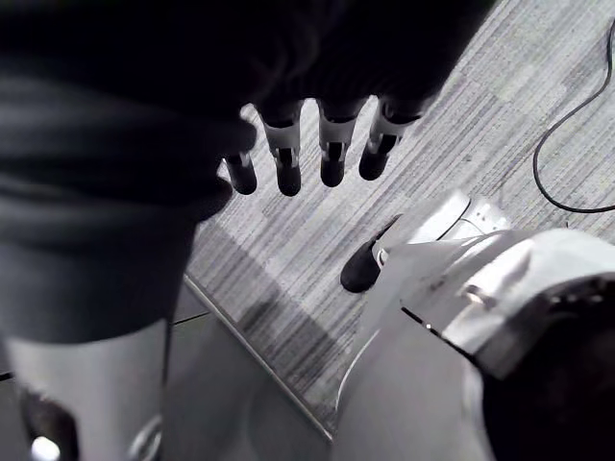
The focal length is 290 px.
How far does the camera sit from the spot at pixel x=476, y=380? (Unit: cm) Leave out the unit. 7.2
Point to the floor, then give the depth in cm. x=289, y=270, 64.9 centimeters
